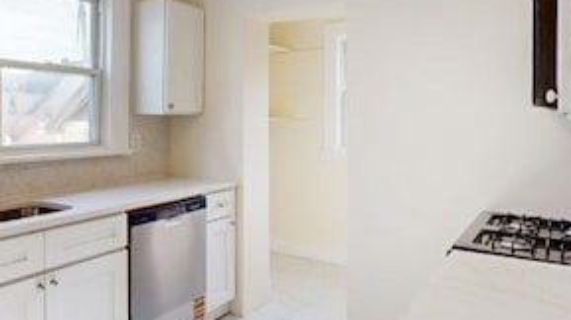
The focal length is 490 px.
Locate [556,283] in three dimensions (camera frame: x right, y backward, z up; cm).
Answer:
(76, -150, -34)

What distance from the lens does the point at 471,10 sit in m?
2.50

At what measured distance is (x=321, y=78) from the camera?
4487 mm

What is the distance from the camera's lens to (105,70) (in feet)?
10.1

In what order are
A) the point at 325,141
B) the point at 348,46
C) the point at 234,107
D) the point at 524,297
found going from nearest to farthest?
the point at 524,297 < the point at 348,46 < the point at 234,107 < the point at 325,141

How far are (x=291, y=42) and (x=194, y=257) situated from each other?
2.41m

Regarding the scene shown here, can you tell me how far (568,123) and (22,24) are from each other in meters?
2.84

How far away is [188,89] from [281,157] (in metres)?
1.66

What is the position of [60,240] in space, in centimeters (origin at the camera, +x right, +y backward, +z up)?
(-101, -217, -35)

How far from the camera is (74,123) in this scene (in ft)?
9.85

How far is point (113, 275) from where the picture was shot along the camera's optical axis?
247 centimetres

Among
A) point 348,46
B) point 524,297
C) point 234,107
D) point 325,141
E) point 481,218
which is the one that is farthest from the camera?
point 325,141

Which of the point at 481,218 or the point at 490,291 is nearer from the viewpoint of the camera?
the point at 490,291

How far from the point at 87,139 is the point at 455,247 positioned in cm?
230

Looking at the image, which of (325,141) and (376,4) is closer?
(376,4)

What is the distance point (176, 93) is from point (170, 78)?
117 mm

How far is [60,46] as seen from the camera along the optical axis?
9.40ft

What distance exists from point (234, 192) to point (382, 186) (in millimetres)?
1067

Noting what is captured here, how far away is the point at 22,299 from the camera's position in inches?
79.8

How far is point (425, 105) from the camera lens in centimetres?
265

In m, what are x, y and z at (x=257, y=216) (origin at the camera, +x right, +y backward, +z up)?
(-0.21, -3.56, -0.39)

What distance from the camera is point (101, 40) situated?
3067 mm

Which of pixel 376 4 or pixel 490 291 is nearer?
pixel 490 291
